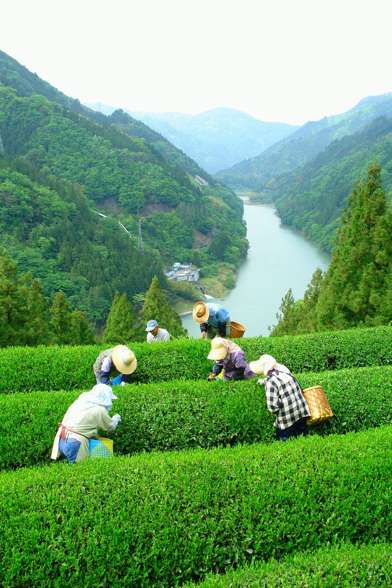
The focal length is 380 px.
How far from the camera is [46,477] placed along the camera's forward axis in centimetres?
476

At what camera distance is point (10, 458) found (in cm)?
569

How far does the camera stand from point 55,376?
27.6 ft

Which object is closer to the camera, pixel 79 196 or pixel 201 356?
pixel 201 356

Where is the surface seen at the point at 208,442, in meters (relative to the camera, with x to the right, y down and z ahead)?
(0.20, 2.47, 6.25)

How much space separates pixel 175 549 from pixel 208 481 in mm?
844

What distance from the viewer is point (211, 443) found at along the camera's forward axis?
20.6 feet

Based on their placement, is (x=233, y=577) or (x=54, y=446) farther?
(x=54, y=446)

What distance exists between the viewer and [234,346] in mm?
7059

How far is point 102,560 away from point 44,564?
1.88 feet

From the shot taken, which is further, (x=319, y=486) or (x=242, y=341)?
(x=242, y=341)

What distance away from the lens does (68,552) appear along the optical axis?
3.93m

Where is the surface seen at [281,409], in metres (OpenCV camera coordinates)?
(1.31, 1.79, 5.80)

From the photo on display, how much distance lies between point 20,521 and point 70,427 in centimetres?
126

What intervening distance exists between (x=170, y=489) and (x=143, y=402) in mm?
2276

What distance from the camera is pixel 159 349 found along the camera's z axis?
9180 millimetres

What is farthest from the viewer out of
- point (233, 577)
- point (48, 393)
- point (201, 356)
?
point (201, 356)

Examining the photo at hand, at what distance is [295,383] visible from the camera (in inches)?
229

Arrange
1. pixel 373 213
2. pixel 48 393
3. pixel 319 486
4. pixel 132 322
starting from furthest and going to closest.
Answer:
pixel 132 322, pixel 373 213, pixel 48 393, pixel 319 486

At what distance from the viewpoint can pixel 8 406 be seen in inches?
252

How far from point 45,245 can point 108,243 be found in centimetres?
1082

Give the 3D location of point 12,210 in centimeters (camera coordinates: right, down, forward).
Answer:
(-2814, -1281, 5762)

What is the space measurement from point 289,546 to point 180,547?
1.22 meters
